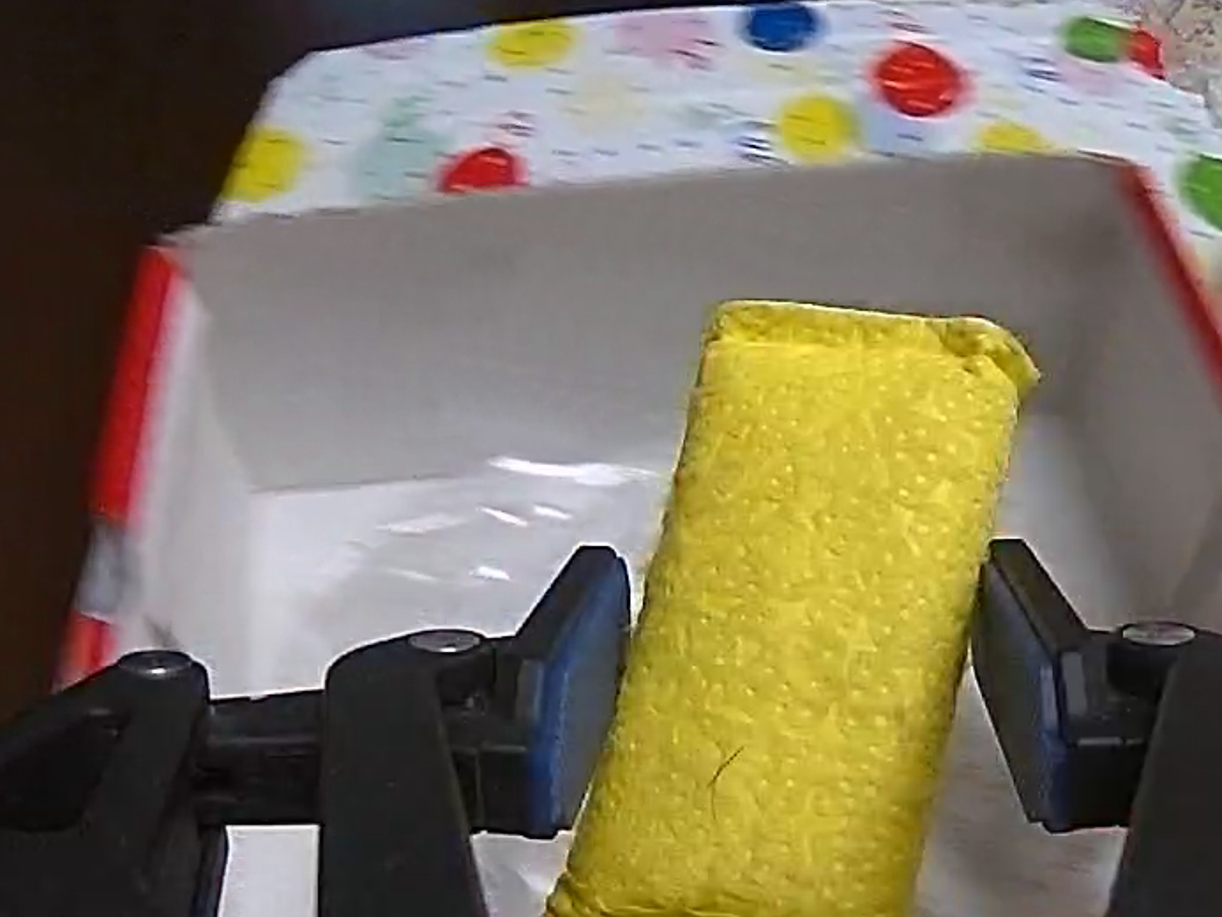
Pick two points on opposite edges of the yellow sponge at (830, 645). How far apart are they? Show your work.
True size ~ 3.6 cm
Edges: (639, 602), (964, 676)
Apparent size = sqrt((964 - 639)**2 + (676 - 602)**2) = 333 px
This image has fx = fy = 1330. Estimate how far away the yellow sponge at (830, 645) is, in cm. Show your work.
Distance = focal length * true size / apparent size = 1330 * 3.6 / 333 = 14.4 cm
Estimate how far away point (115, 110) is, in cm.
177.0
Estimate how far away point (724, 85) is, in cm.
58.0
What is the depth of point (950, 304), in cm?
40.5
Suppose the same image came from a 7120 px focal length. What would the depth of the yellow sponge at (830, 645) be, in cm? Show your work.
Distance = focal length * true size / apparent size = 7120 * 3.6 / 333 = 77.0 cm
